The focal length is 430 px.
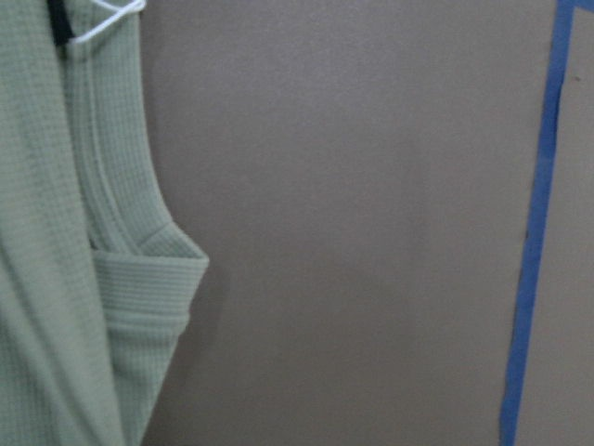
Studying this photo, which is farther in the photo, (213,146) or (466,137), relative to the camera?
(466,137)

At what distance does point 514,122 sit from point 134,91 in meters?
0.159

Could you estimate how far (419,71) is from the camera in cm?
17.8

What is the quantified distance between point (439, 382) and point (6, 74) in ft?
0.647

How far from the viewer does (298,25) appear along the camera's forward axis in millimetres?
164

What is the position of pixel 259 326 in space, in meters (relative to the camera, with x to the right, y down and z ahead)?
(-0.014, 0.039, 0.161)

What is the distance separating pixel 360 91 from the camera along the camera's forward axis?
0.171 meters

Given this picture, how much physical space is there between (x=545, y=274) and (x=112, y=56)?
19.9 centimetres

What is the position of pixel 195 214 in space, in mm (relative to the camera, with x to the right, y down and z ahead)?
(-37, -3, 154)

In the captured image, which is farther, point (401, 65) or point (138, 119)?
point (401, 65)

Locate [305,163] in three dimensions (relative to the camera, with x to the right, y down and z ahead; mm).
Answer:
(3, -23, 165)

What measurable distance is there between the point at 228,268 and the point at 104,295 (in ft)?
0.142

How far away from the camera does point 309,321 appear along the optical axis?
0.166m

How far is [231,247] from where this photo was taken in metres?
0.158

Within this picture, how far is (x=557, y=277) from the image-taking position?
7.75 inches

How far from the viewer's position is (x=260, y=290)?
161 mm

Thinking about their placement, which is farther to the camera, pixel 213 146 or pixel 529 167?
pixel 529 167

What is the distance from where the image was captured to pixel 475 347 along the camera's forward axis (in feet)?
0.609

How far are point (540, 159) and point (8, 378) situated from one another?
0.746 ft

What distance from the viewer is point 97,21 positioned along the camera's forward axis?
0.478 feet

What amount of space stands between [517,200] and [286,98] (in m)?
0.112
